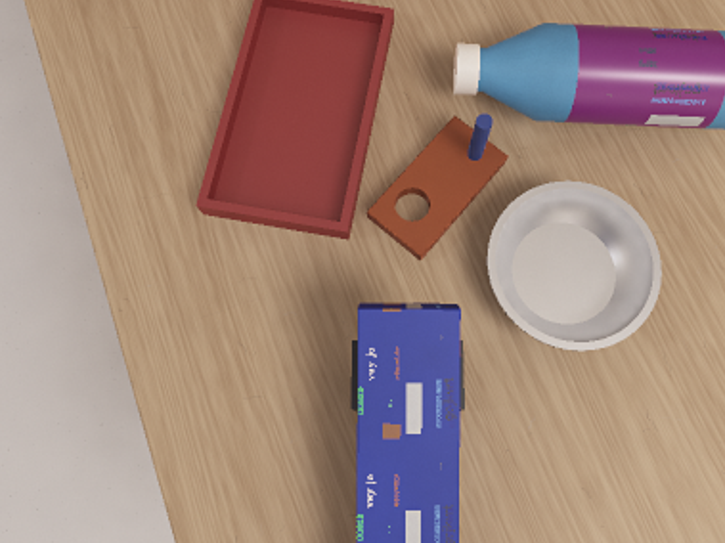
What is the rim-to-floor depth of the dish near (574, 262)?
2.4 centimeters.
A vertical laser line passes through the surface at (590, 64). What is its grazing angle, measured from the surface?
72°.
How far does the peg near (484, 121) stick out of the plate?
4.5 centimeters.
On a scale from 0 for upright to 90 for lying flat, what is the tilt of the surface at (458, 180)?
90°.
